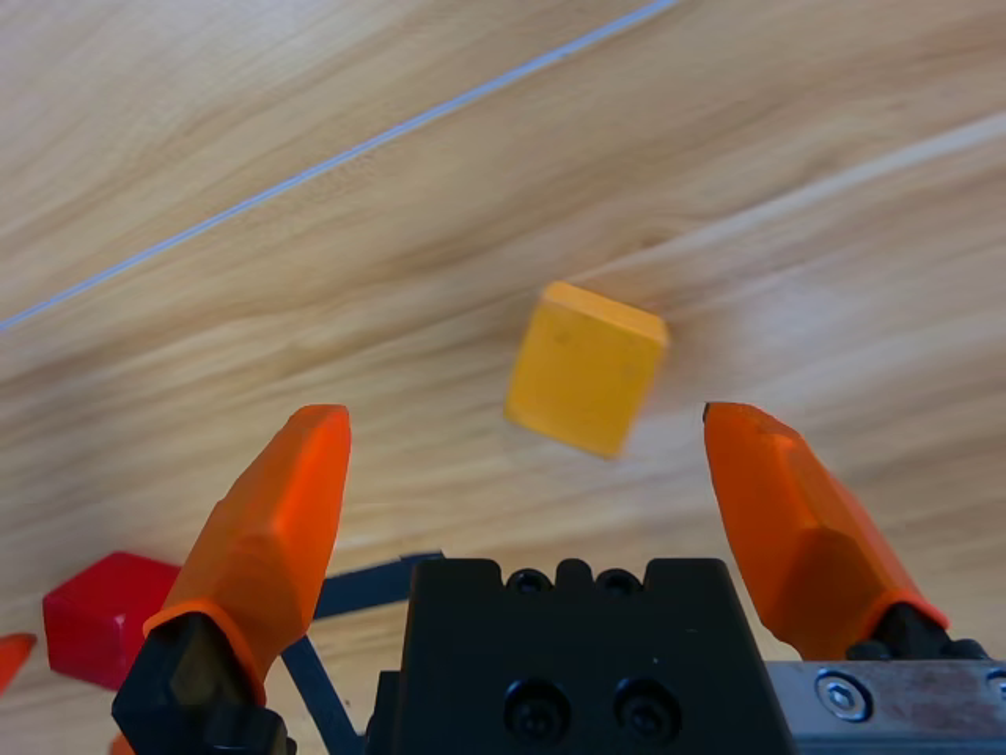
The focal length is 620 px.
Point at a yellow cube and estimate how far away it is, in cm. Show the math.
Position in the image: (587, 368)
Edge pixels: (521, 344), (646, 393)
Size in pixels = sqrt((646 - 521)**2 + (393 - 344)**2) = 134 px
Real size ~ 3.8 cm
Depth = focal length * real size / size in pixels = 620 * 3.8 / 134 = 17.6 cm
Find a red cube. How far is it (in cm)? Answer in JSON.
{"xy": [104, 620], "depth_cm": 25.3}
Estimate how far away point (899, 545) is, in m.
0.211
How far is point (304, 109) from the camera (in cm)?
21.4
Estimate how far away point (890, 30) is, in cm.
17.1
